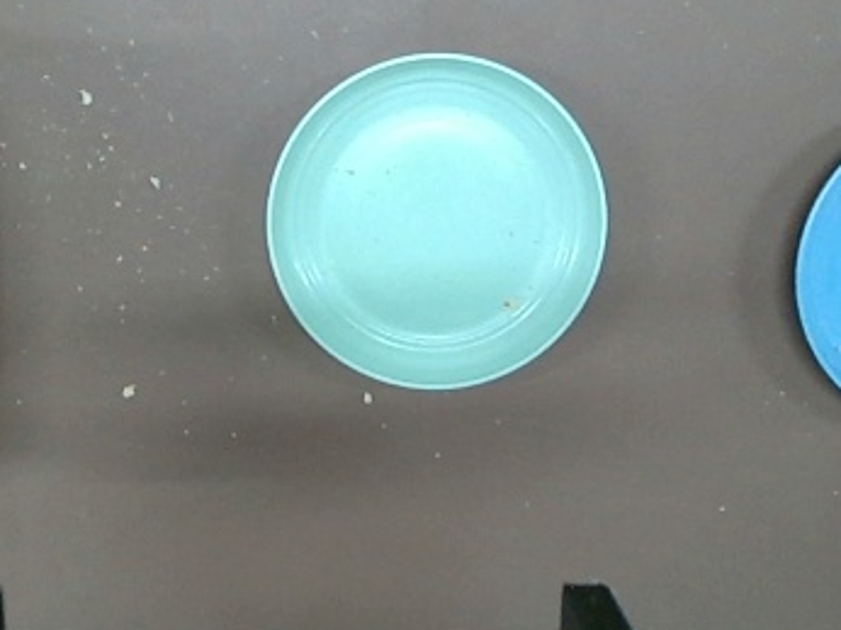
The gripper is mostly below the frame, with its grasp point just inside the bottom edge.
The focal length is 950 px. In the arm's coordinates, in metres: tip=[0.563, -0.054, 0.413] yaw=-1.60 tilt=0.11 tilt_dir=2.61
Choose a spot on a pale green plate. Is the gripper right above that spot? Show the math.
Pale green plate: pixel (436, 220)
Spot straight below the gripper: (363, 228)
Offset right in the picture: about 0.043 m
Offset up in the picture: about 0.003 m
Picture right, in the arm's axes = (cos(yaw), sin(yaw)) = (cos(-1.60), sin(-1.60)) = (-0.029, -1.000)
Picture up, in the arm's axes = (-sin(yaw), cos(yaw)) = (1.000, -0.029)
Move = offset right * picture right + offset up * picture up = 0.043 * (-0.029, -1.000) + 0.003 * (1.000, -0.029) = (0.002, -0.043) m
New position = tip + move = (0.563, -0.054) + (0.002, -0.043) = (0.565, -0.097) m
Distance to move = sqrt(0.002^2 + (-0.043)^2) = 0.043 m
Lined up (within 0.02 m)? 0.043 >= 0.02, so no
